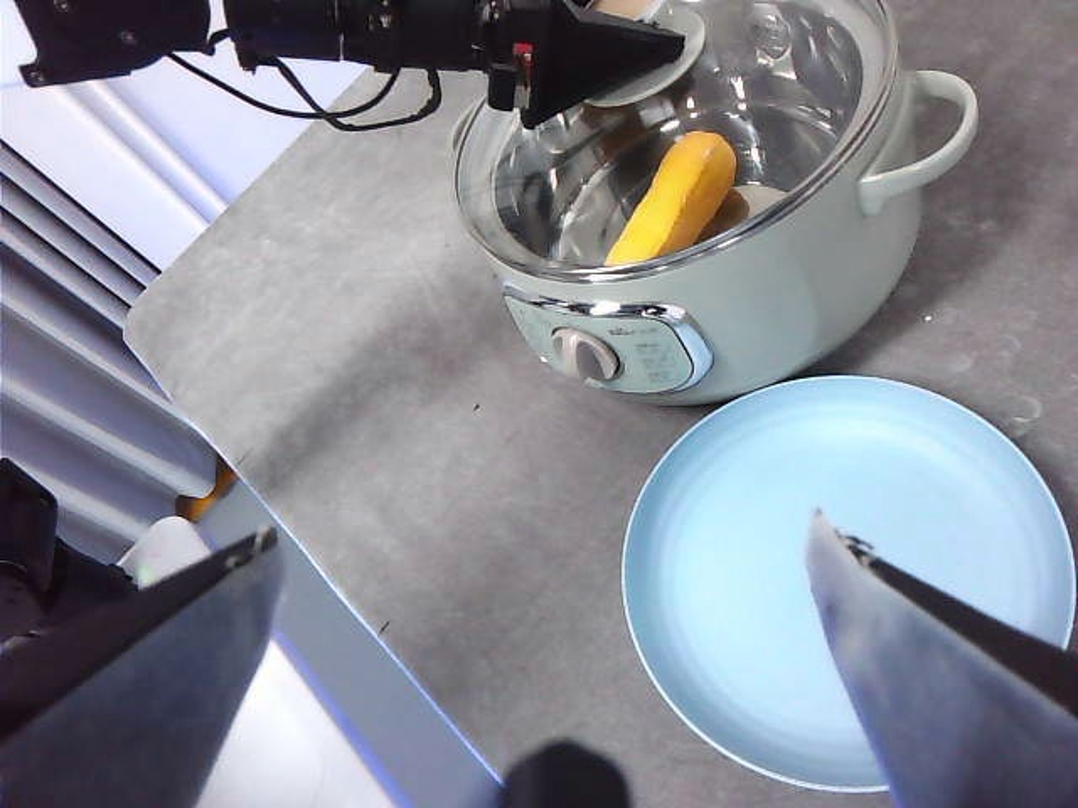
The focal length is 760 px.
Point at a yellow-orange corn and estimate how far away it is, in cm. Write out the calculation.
Pixel: (672, 192)
Edge pixels: (647, 191), (708, 226)
Apparent span = √((708 − 647)² + (226 − 191)²) = 70 px
Physical span ≈ 4.2 cm
Distance from the camera = focal length × physical span / apparent span = 760 × 4.2 / 70 = 45.6 cm
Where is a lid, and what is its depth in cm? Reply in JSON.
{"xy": [794, 69], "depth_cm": 45.8}
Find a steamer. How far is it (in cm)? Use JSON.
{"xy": [740, 285], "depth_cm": 35.9}
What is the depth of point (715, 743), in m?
0.338
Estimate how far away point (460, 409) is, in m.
0.539
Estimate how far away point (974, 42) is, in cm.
52.8
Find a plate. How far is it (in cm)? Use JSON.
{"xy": [741, 573], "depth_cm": 39.2}
